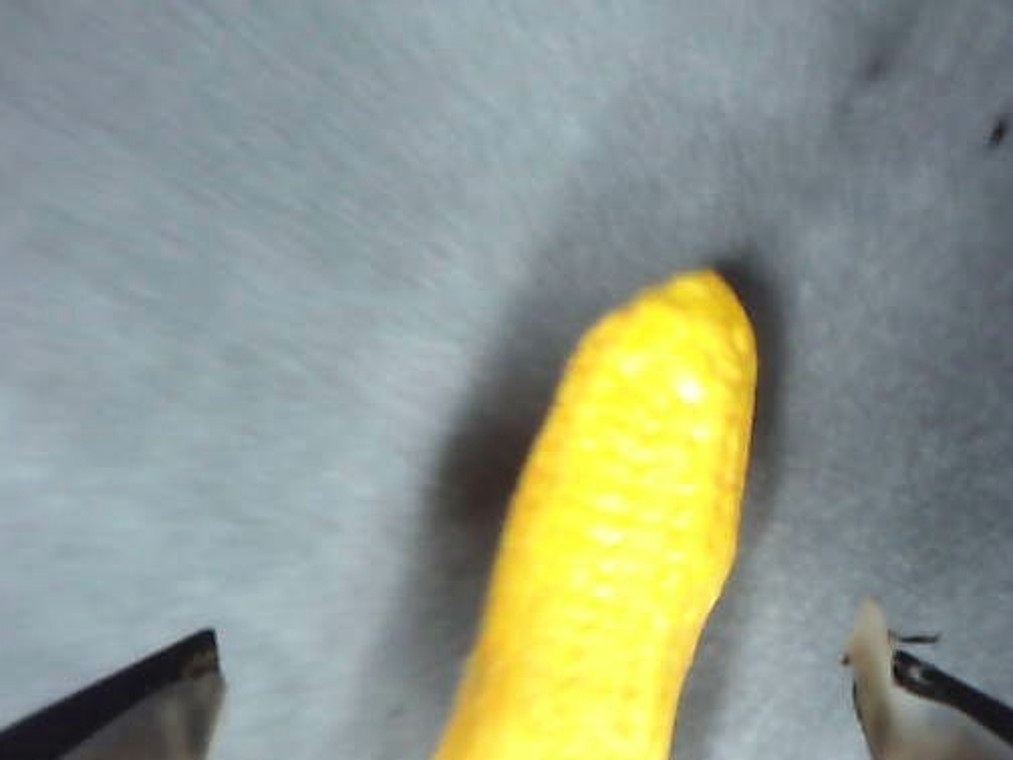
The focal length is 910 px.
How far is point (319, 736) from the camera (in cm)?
17.9
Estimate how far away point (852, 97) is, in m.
0.165
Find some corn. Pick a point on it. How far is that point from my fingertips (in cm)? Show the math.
Where the fingertips would meet: at (546, 656), depth ≈ 13.4 cm
Corn: at (603, 607), depth ≈ 14.0 cm
Forward = object depth - fingertip depth = 14.0 - 13.4 = 0.6 cm
Right of the fingertips ≈ 0.9 cm
Down from the fingertips ≈ -0.6 cm
Distance = √(forward² + right² + down²) = √(0.6² + 0.9² + (-0.6)²) = 1.2 cm
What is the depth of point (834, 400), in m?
0.169
